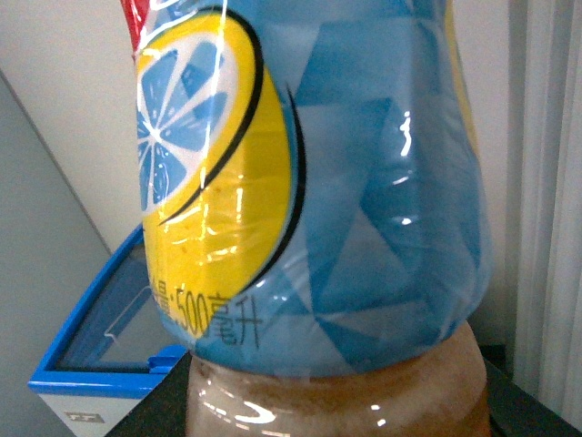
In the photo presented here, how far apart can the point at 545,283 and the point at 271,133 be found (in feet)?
2.294

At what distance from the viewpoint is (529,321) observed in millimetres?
702

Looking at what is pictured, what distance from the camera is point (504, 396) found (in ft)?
0.209

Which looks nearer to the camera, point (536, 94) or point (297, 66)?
point (297, 66)

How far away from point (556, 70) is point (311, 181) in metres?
0.538

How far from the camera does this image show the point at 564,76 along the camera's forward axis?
1.450 feet

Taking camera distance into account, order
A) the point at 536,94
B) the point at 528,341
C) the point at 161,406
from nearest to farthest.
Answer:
the point at 161,406, the point at 536,94, the point at 528,341

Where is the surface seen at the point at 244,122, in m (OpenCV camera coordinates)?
(-0.009, -0.019, 0.068)

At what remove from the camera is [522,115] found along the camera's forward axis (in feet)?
1.923

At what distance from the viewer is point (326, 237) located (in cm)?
6.7

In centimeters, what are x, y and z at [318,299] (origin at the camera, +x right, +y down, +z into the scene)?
(0.5, 1.4, 6.6)

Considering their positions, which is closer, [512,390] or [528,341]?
[512,390]

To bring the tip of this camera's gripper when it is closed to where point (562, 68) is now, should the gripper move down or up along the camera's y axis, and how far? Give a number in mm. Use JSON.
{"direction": "up", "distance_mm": 212}

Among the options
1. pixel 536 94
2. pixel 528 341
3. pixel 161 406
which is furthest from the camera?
pixel 528 341

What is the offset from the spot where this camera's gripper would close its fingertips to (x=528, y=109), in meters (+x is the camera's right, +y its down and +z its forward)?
(0.346, -0.191, 0.434)

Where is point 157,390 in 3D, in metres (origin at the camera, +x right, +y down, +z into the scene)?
(-0.024, 0.030, 0.064)

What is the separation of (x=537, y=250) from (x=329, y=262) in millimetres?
665

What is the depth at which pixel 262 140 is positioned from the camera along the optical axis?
0.221 ft

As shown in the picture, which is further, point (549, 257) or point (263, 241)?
point (549, 257)

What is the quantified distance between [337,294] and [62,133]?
1013 millimetres

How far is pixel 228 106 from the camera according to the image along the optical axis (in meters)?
0.068

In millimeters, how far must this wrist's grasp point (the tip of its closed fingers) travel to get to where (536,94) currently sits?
567

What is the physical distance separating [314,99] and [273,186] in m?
0.018

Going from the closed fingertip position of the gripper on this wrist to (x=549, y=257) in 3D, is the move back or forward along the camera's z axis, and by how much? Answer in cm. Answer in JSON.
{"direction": "forward", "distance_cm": 46.7}

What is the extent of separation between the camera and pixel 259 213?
6.8 centimetres

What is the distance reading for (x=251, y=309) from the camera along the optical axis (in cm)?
6.7

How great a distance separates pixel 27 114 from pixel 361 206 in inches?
41.36
